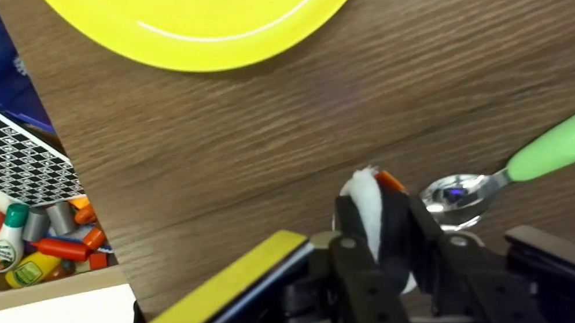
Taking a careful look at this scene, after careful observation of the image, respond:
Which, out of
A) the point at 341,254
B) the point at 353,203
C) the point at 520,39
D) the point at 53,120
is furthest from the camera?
the point at 53,120

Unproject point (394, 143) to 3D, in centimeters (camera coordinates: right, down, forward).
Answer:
(5.6, -1.0, 21.9)

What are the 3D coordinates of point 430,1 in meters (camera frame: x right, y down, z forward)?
(0.069, -0.078, 0.205)

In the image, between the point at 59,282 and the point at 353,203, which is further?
the point at 59,282

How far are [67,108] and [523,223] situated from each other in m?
0.251

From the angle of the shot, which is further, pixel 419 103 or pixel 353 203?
pixel 419 103

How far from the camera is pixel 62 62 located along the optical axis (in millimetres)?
225

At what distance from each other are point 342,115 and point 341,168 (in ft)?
0.092

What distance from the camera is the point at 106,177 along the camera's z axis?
23.5cm

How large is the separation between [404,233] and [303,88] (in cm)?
9.8

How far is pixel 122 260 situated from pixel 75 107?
0.088m

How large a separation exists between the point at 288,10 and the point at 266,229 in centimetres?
11.4

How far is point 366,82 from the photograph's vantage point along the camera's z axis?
215mm

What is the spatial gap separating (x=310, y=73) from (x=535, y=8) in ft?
0.370

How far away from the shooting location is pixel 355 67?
21.3cm

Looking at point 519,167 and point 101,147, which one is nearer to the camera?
point 519,167

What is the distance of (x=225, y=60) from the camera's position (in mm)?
201

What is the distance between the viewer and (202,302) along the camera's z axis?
0.100 m

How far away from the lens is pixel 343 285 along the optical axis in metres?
0.099

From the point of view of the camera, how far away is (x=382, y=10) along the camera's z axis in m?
0.207

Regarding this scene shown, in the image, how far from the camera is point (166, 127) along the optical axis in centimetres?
22.7

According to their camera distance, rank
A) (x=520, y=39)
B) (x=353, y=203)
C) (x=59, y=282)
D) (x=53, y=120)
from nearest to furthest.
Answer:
(x=353, y=203)
(x=520, y=39)
(x=53, y=120)
(x=59, y=282)

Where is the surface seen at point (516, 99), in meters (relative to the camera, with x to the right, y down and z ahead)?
(0.116, -0.031, 0.210)
